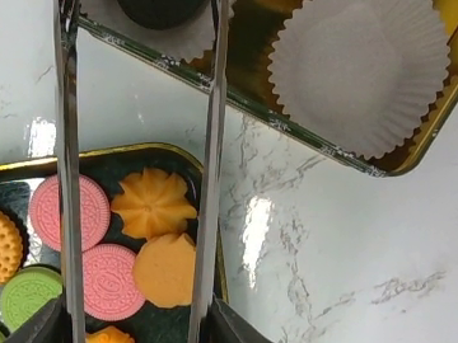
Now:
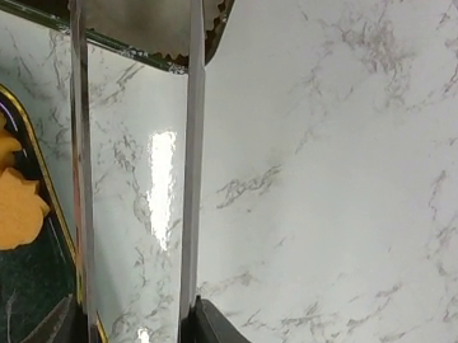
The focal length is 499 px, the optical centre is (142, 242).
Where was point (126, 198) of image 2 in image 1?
[283, 278]
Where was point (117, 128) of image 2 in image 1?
[288, 212]
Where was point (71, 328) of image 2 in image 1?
on the gripper
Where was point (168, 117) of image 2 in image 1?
[341, 209]
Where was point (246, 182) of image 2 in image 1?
[406, 282]
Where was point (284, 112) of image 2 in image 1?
out of view
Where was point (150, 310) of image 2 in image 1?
out of view
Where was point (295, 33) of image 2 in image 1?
out of view
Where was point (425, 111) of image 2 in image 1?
out of view
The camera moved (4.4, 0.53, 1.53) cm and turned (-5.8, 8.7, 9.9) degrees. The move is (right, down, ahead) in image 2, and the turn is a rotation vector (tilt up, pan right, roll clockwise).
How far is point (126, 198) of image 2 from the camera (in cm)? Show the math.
Match in image 1: (283, 278)
Lens distortion: small
Without the rotation = (283, 278) rotated by (5.8, -8.7, -9.9) degrees = (204, 210)
Parallax in x = 204 - 126 = 78 px
Pixels from centre = 204 - 142 = 62 px
Depth = (focal length * move right - pixels from centre * move ahead) / parallax = (499 * 4.4 - 62 * 1.53) / 78 = (2195.6 - 94.86) / 78 = 2100.74 / 78 = 26.9 cm
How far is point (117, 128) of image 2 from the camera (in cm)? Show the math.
Match in image 1: (288, 212)
Lens distortion: small
Without the rotation = (288, 212) rotated by (5.8, -8.7, -9.9) degrees = (199, 145)
Parallax in x = 199 - 117 = 82 px
Pixels from centre = 199 - 142 = 57 px
Depth = (focal length * move right - pixels from centre * move ahead) / parallax = (499 * 4.4 - 57 * 1.53) / 82 = (2195.6 - 87.21) / 82 = 2108.39 / 82 = 25.7 cm
